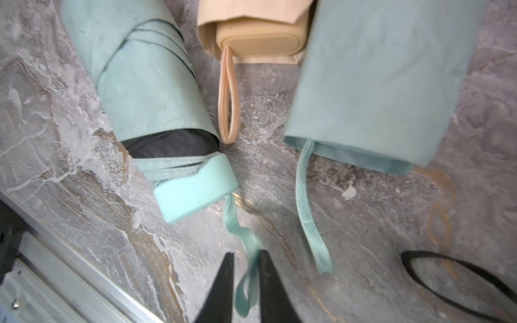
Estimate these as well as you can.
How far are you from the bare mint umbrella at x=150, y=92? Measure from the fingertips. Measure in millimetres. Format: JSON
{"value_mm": 103}
